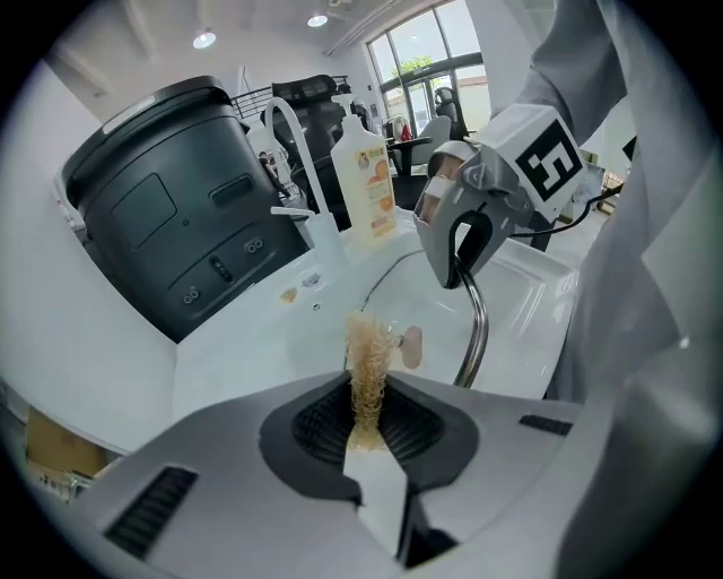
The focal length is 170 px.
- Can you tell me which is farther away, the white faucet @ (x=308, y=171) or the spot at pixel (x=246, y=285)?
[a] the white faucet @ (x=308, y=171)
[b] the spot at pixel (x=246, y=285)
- b
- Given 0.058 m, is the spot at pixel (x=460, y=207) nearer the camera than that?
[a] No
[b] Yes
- a
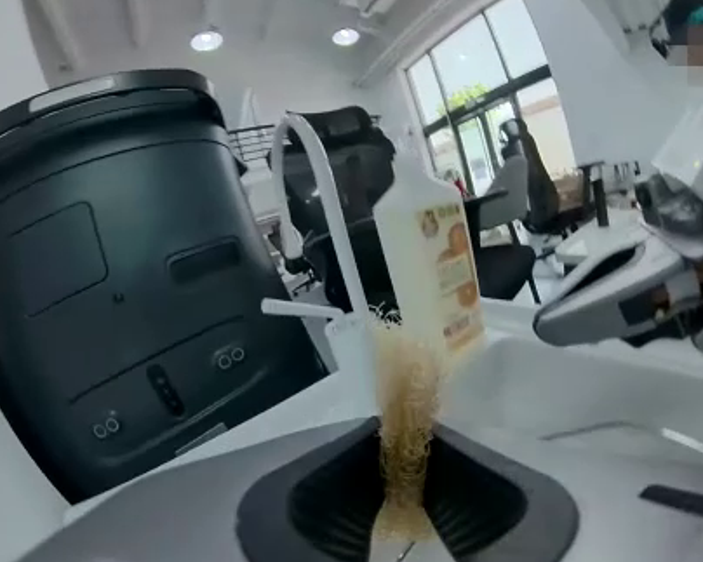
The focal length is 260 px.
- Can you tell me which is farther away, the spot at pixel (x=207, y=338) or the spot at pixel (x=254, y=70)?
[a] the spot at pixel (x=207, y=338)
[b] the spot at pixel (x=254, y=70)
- b
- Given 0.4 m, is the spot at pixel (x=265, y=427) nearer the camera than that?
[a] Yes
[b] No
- a
